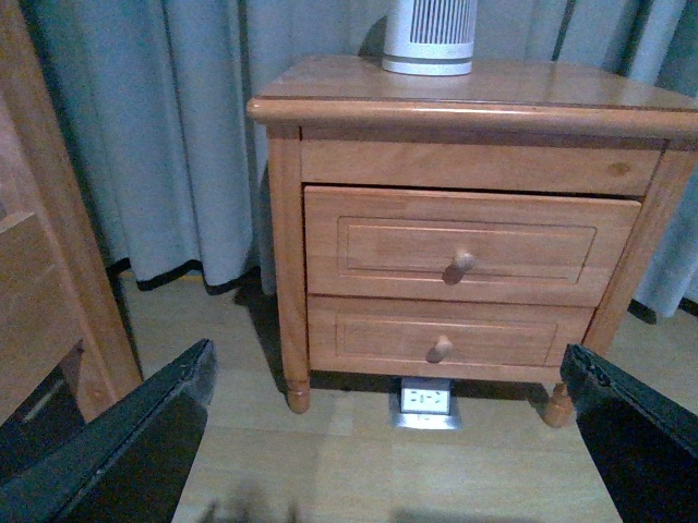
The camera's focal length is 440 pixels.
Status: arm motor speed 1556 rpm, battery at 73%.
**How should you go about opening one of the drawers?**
I should grip its round knob securely and pull it straight out slowly, without jerking.

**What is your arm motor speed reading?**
1556 rpm

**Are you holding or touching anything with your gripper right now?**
No, my gripper is open and empty, and isn't touching anything.

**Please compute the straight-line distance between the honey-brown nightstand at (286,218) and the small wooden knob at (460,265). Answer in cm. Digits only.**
19.8

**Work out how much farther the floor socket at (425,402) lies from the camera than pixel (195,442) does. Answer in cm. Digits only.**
60.8

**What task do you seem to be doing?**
I seem to be approaching the wooden cabinet, perhaps to open a drawer, though the photo alone doesn't make the task certain.

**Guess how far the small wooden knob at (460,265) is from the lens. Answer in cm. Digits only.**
48.4

